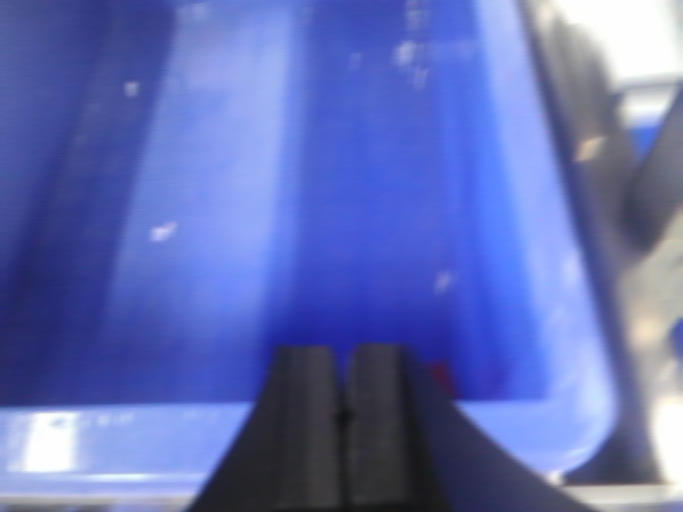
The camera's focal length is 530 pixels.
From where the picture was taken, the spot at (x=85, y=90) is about 488 mm away.
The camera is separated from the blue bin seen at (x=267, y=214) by 407 mm.
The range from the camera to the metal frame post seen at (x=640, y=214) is 347 mm.
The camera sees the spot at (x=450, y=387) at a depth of 323 mm.
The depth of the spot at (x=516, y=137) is 215 mm.
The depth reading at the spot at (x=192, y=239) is 400 mm.
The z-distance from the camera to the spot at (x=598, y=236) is 359 mm.
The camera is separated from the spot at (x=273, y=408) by 90 mm.
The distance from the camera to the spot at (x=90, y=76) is 497 mm.
